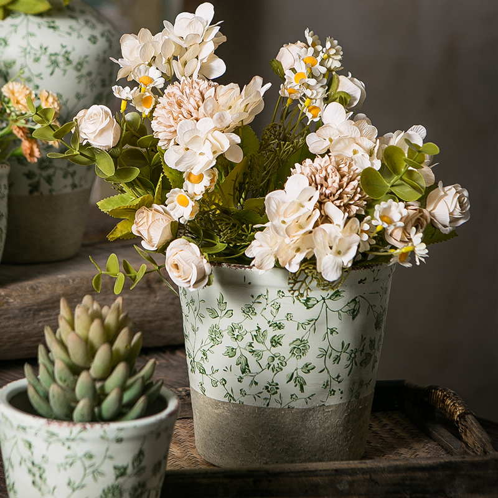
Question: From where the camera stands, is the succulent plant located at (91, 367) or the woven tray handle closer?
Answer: The succulent plant.

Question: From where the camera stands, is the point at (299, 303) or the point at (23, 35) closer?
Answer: The point at (299, 303).

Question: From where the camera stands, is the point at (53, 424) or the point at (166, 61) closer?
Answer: The point at (53, 424).

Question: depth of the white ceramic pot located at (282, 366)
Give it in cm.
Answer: 75.1cm.

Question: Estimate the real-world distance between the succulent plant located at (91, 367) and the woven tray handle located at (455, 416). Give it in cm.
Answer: 34.9cm.

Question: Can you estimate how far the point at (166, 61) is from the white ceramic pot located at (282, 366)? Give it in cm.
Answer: 25.5cm.

